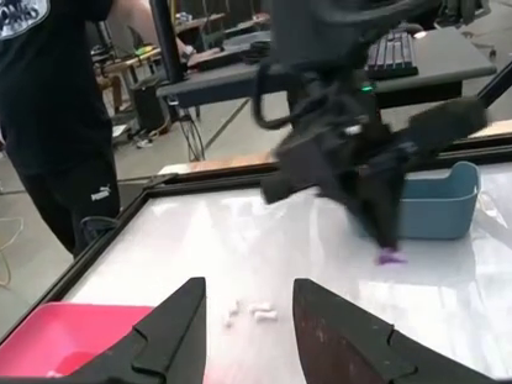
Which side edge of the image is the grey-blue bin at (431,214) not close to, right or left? left
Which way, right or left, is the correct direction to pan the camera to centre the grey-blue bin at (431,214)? right
